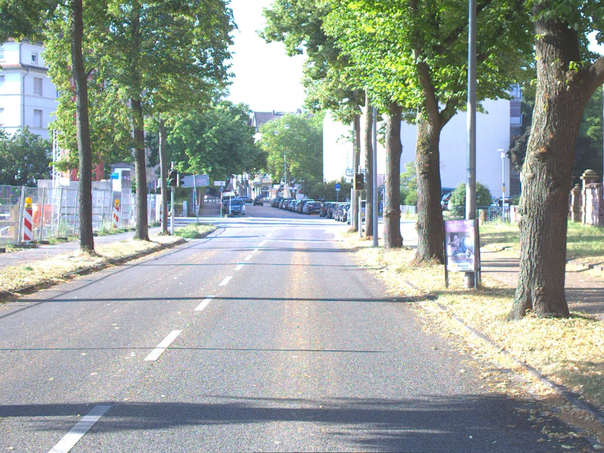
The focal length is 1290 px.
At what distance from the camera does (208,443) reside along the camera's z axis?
8509 mm

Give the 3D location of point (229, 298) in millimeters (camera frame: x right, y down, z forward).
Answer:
(-1255, 1231, 22488)

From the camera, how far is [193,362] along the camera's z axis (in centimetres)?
1300

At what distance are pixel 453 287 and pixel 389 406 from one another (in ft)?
45.0

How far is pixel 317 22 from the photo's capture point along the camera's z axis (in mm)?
51623

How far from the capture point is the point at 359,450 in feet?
27.1

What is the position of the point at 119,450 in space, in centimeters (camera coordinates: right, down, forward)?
(-116, 141, 822)

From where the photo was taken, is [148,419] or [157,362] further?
[157,362]

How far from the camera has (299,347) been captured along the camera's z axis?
47.3 ft

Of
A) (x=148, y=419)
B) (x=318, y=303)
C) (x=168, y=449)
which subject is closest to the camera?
(x=168, y=449)

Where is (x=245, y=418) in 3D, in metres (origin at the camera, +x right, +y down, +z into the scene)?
(-0.42, 1.40, 9.51)

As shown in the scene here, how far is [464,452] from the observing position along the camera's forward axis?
8221 mm

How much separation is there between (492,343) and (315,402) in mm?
4588

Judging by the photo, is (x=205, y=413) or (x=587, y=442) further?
(x=205, y=413)

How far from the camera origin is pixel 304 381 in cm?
1157

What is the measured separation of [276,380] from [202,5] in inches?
1043

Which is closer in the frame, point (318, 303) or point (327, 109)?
point (318, 303)

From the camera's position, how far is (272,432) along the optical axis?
29.3ft

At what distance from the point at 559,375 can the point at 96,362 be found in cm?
481

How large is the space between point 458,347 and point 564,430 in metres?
5.50

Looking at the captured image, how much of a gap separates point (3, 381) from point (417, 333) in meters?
6.00

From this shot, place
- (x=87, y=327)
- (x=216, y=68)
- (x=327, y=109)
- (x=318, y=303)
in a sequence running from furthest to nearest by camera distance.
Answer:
(x=327, y=109) > (x=216, y=68) > (x=318, y=303) > (x=87, y=327)

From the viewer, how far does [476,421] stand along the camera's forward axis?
940 centimetres
